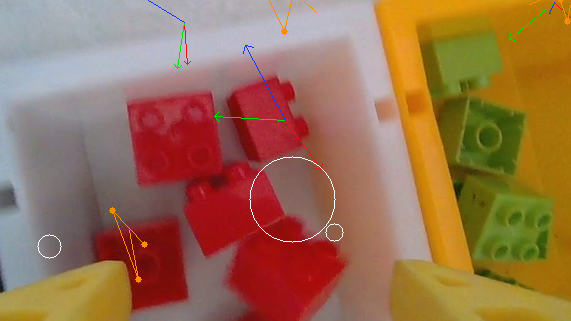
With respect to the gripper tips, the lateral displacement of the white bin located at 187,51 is 0.020 meters to the left.
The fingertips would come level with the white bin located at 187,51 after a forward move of 0.051 meters.
